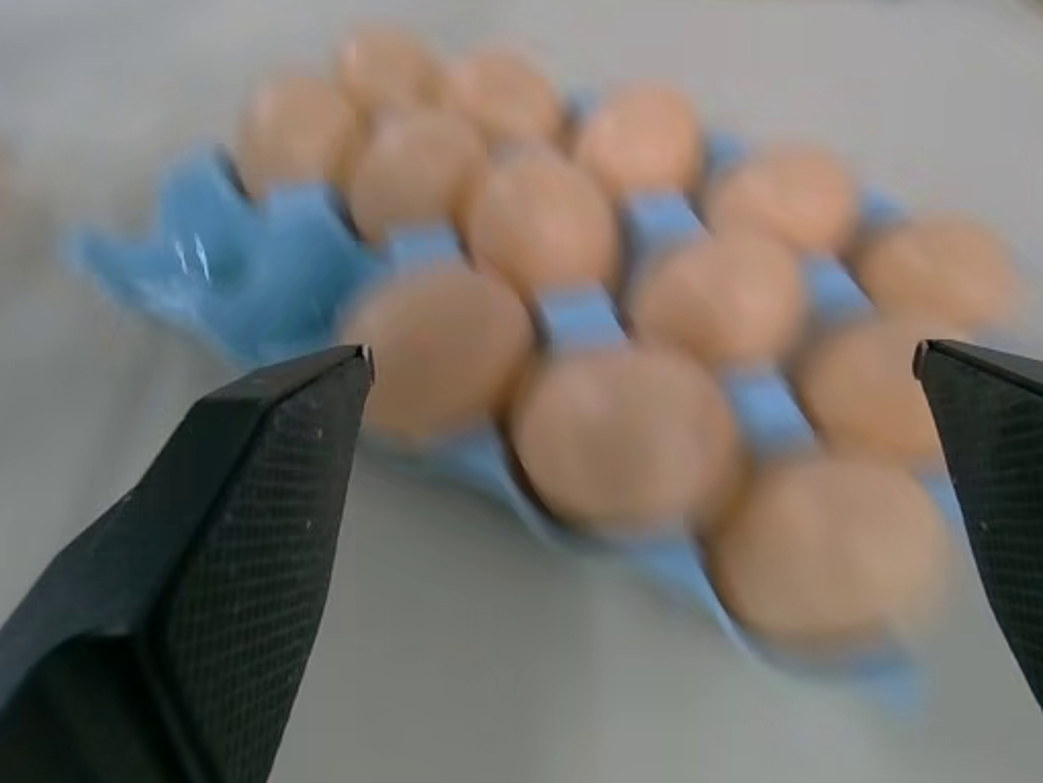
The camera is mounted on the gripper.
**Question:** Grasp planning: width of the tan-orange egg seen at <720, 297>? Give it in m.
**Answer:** 0.046

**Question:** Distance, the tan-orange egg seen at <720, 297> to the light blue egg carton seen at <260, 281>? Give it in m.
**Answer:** 0.133

